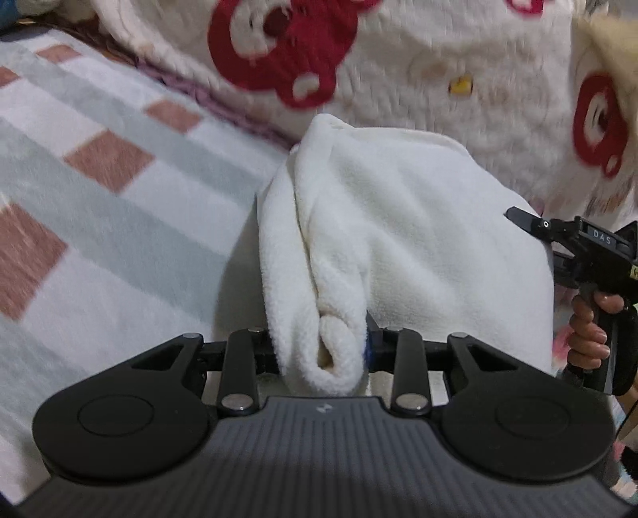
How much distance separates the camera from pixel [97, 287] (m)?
The camera sees pixel [97, 287] at a depth of 0.148 m.
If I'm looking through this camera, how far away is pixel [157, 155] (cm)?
The distance between the lens and pixel [157, 155] is 25.4 cm.
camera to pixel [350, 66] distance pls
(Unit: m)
Along the camera's viewing axis, pixel [350, 66] is 0.353 m out.
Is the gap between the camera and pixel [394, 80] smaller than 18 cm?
No.
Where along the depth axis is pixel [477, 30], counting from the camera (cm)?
The camera is separated from pixel [477, 30] by 29.8 cm.
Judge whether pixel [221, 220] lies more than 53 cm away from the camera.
No.
